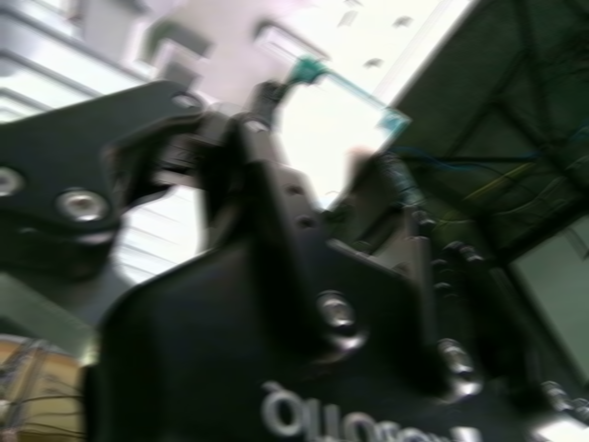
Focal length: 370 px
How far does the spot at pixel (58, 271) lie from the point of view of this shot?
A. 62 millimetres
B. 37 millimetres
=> A
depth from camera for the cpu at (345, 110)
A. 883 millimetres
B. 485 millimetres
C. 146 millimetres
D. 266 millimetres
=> C
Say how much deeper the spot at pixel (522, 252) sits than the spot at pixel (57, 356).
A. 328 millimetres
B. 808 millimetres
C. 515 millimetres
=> A
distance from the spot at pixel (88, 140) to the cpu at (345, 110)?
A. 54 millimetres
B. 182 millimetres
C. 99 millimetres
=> C
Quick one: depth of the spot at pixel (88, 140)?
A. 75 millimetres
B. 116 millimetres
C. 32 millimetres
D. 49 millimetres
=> A
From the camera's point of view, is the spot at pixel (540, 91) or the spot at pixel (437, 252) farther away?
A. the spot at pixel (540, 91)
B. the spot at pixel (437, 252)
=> A
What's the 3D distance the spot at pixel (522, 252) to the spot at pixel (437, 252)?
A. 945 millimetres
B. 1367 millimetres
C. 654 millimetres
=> B
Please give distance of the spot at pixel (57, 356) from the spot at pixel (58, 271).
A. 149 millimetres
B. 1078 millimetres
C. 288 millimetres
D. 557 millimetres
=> B
